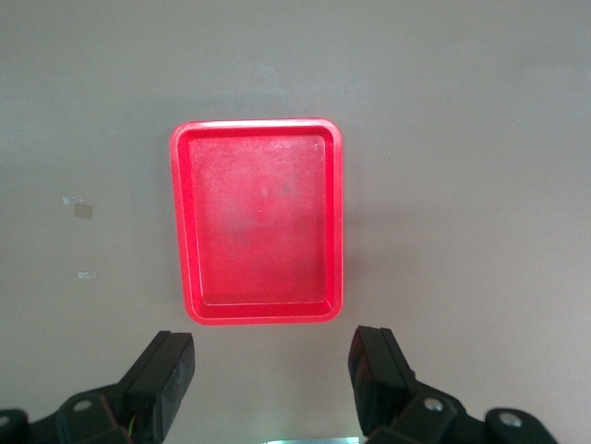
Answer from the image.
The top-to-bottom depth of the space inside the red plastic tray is 3cm.
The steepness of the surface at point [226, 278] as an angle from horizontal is 0 deg.
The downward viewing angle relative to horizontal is 78 deg.
